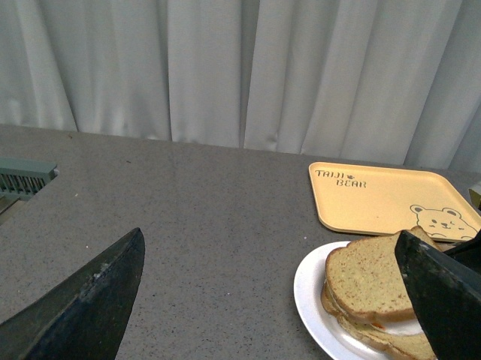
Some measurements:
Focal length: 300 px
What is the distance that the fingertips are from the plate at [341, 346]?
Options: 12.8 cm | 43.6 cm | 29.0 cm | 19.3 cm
29.0 cm
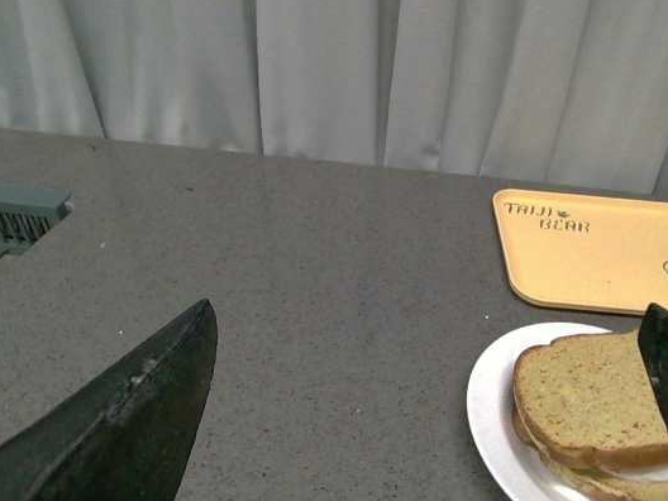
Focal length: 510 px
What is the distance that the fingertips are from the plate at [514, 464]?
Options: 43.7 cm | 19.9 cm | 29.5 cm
29.5 cm
